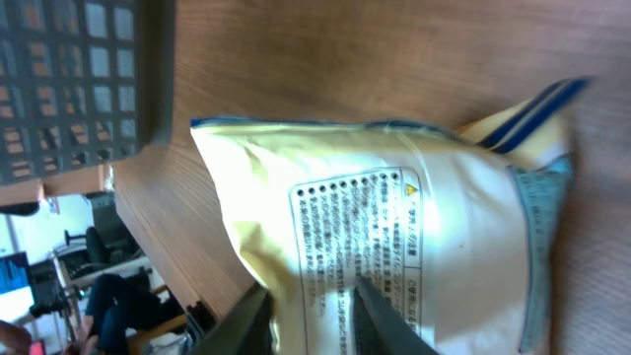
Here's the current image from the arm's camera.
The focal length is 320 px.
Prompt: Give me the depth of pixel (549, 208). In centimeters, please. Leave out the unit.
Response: 11.7

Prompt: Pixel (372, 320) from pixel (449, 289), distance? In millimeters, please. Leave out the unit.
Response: 45

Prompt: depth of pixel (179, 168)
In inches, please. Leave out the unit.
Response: 15.4

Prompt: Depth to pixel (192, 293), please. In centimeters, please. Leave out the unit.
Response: 42.8

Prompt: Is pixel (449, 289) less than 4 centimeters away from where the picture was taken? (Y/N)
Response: N

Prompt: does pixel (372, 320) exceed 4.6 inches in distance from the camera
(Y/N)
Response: N

